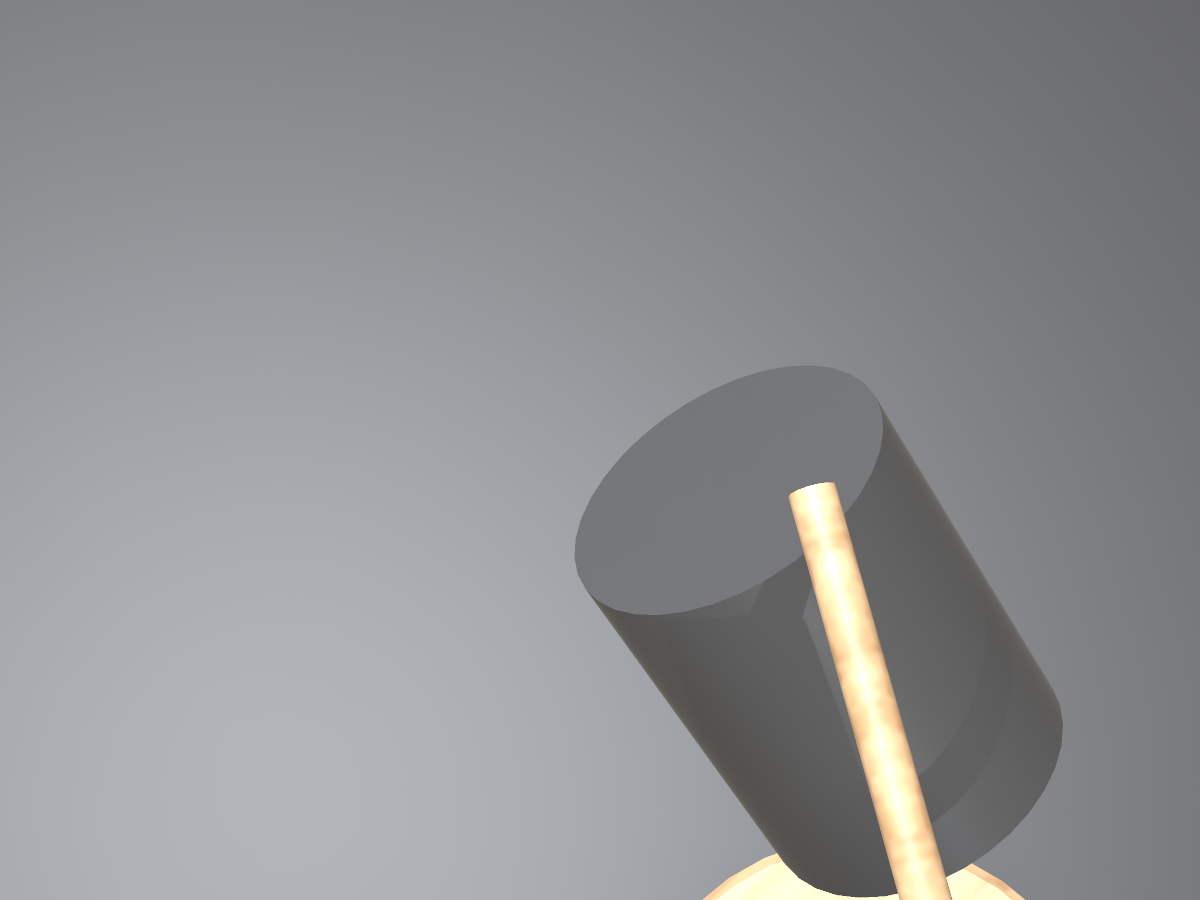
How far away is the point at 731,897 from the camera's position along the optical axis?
740 mm

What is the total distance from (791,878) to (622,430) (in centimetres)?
14.6

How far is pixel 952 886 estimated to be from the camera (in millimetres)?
739

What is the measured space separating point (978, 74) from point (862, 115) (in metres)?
0.039

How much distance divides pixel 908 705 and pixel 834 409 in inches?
2.59

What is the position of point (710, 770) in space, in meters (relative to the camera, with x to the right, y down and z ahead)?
(0.032, 0.092, 0.765)

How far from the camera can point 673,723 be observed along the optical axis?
0.770 m

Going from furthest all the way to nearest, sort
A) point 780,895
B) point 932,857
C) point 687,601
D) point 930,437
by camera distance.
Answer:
point 930,437 > point 780,895 > point 687,601 > point 932,857

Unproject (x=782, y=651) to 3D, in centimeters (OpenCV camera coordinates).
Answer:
(3.8, 4.2, 55.5)

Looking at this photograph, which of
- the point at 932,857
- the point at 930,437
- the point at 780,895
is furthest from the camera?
the point at 930,437

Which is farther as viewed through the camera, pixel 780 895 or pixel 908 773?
pixel 780 895

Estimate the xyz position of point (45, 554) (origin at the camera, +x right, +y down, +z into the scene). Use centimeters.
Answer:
(-16.5, 3.1, 79.1)

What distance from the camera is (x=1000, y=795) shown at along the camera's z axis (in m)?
0.590

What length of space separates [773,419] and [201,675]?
25.8 centimetres

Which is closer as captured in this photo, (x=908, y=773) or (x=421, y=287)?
(x=908, y=773)

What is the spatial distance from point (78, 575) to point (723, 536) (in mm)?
290

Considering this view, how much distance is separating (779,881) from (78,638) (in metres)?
0.218

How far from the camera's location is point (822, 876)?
60.5 centimetres

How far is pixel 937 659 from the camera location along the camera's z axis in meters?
0.571

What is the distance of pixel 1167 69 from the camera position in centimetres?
83.1

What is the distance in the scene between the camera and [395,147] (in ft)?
2.723

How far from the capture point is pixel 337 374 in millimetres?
807

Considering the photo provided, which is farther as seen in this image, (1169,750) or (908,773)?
(1169,750)
